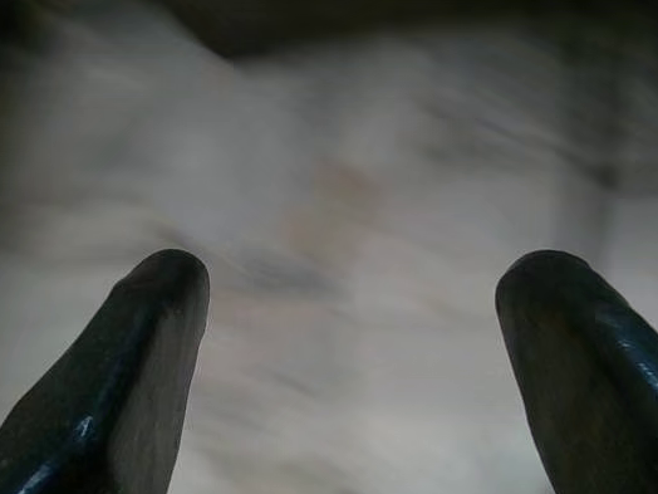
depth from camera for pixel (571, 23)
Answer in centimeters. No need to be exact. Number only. 81
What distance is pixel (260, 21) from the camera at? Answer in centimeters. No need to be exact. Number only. 85
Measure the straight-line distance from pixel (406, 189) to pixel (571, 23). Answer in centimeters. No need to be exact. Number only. 37
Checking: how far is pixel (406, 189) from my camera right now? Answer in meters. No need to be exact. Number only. 0.78
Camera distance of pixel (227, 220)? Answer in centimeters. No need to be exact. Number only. 81
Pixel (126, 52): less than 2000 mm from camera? yes
